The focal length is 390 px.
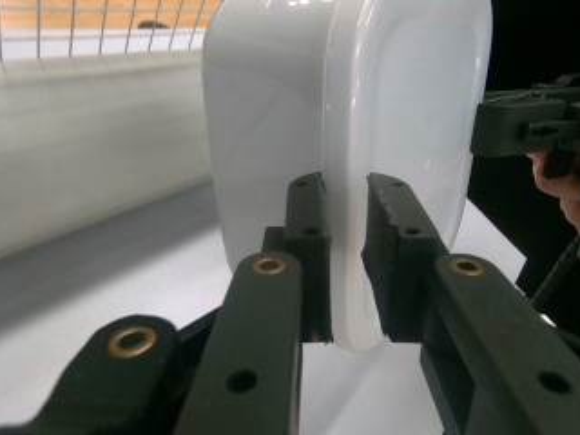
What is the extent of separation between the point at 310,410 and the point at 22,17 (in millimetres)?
405

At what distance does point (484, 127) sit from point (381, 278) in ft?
0.39

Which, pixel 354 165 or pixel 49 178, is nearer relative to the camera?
pixel 354 165

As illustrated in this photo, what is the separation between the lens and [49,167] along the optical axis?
11.28 inches

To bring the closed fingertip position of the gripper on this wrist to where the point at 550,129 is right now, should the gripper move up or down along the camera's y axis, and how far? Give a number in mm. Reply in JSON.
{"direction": "up", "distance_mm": 35}

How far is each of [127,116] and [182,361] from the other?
0.33 m

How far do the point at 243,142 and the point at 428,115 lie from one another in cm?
8.0

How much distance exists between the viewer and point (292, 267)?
73 mm

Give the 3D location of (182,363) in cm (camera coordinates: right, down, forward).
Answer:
(-1.7, 2.3, 6.3)

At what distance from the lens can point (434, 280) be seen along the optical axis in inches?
2.84

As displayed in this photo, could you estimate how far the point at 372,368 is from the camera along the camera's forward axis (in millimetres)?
328

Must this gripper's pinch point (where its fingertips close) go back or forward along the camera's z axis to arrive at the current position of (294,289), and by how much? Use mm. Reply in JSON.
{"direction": "back", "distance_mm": 40}

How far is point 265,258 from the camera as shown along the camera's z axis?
0.08m

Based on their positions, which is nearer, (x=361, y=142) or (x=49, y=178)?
(x=361, y=142)

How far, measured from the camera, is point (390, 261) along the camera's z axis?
0.266 ft

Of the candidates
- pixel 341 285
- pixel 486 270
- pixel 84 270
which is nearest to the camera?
pixel 486 270

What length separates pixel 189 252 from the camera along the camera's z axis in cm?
31.3

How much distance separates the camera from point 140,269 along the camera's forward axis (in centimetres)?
28.8

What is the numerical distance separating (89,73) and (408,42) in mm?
312

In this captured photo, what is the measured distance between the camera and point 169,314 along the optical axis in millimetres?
279

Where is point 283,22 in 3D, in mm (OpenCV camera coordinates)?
(-2, -62, 125)

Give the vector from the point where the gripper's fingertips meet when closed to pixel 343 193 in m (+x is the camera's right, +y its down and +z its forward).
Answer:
(0.004, -0.003, 0.012)

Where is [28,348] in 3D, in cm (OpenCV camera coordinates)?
(-14.7, 7.4, 23.2)

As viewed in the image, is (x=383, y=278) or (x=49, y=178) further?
(x=49, y=178)

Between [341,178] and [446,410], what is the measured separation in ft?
0.22

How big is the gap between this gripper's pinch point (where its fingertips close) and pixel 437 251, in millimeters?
36

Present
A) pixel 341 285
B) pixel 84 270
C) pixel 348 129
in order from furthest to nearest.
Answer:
pixel 84 270
pixel 341 285
pixel 348 129
